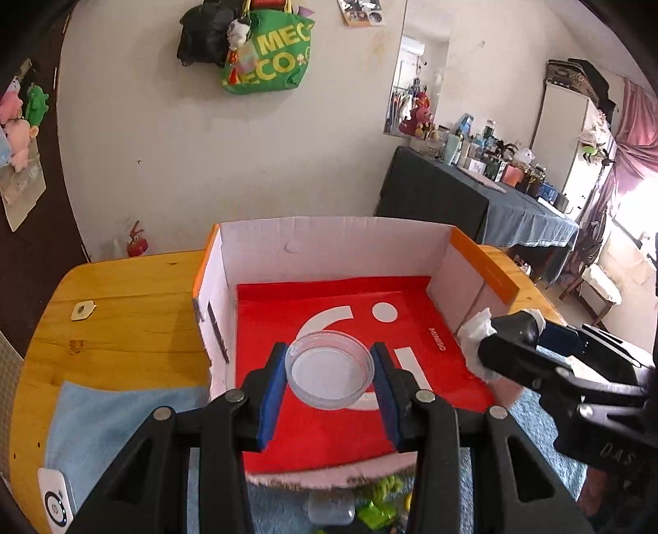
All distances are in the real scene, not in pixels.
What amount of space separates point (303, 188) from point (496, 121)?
136.2 centimetres

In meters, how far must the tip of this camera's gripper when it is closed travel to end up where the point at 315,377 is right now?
0.018

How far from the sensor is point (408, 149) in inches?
44.12

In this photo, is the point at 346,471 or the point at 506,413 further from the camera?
the point at 346,471

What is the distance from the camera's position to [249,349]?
9.87 inches

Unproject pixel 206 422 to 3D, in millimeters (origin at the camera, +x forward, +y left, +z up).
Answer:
(61, 37, -41)

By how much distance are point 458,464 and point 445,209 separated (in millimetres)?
1041

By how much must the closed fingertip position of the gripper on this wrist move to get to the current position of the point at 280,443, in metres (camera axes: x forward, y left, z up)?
(0.048, 0.041, -0.098)

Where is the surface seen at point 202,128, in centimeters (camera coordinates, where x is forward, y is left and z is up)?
(86.7, 56.9, 70.2)

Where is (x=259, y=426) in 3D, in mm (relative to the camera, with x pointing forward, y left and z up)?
(68, 22, -44)

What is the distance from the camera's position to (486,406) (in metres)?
0.208

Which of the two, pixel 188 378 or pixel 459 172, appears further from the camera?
pixel 459 172

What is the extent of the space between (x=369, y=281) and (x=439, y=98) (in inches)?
52.71

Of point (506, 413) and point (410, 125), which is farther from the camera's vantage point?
point (410, 125)

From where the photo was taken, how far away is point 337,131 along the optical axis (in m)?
1.060

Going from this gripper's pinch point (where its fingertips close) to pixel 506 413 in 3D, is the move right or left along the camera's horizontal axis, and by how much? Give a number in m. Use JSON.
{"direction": "right", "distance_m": 0.059}

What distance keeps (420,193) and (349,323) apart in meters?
0.972

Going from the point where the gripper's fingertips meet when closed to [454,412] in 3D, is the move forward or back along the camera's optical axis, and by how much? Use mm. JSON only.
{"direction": "back", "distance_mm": 64}

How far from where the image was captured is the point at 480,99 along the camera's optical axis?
3.326 ft

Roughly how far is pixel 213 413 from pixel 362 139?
1.321 meters

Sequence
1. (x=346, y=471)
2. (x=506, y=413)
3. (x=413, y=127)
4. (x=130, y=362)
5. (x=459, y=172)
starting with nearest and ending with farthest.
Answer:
(x=506, y=413) → (x=346, y=471) → (x=130, y=362) → (x=459, y=172) → (x=413, y=127)

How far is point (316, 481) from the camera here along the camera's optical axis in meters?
0.134

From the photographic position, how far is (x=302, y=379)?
0.117 meters

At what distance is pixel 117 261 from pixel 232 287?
280 millimetres

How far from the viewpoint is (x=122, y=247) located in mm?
1078

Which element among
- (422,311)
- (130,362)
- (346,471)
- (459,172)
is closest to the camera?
(346,471)

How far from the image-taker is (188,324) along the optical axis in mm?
270
